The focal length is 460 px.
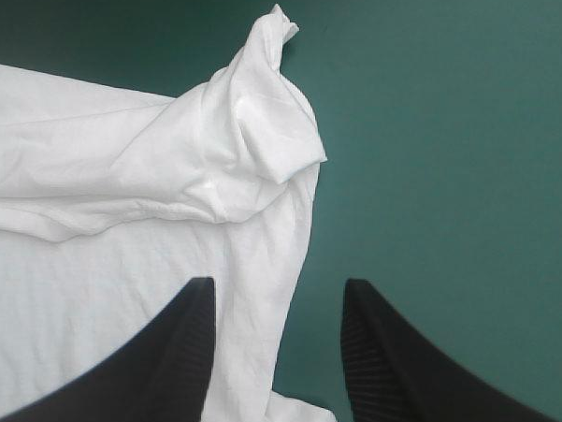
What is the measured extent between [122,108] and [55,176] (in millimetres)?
86

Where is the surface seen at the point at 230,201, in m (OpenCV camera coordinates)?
(-0.042, -0.008, 0.380)

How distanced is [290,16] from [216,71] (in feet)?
0.290

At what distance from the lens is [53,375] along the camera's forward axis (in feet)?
1.163

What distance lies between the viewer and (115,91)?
0.402m

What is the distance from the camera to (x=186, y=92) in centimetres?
40.9

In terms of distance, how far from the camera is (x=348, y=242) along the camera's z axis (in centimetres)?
38.1

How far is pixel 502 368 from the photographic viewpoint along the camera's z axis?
0.359 meters

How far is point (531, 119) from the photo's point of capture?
40.4cm

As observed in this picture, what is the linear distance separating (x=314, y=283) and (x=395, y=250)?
0.232 ft

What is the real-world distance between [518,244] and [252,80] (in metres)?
0.251

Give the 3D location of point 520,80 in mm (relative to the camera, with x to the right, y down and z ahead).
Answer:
(213, -117, 413)

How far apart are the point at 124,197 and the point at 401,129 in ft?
0.780

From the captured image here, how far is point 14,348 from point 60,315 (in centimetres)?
4.0

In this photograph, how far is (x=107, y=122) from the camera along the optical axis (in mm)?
386

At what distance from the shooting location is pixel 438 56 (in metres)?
0.419

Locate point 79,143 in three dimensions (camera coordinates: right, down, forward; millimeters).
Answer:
(-163, -55, 371)

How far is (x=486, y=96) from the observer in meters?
0.410
